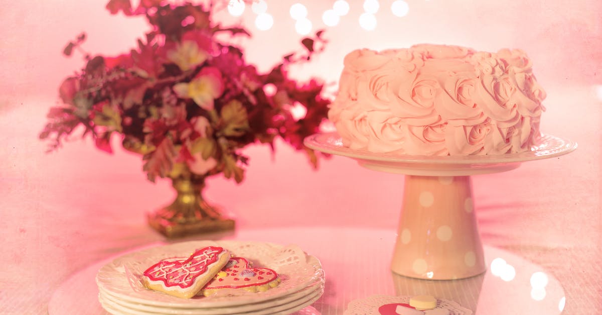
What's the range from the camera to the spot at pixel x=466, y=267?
113.4 centimeters
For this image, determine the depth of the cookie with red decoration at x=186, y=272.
98.6 centimeters
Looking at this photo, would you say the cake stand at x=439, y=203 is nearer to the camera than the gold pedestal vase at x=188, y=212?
Yes
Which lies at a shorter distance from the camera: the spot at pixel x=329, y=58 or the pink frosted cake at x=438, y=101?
The pink frosted cake at x=438, y=101
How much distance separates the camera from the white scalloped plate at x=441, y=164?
104.6 centimeters
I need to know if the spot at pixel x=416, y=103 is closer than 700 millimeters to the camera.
No
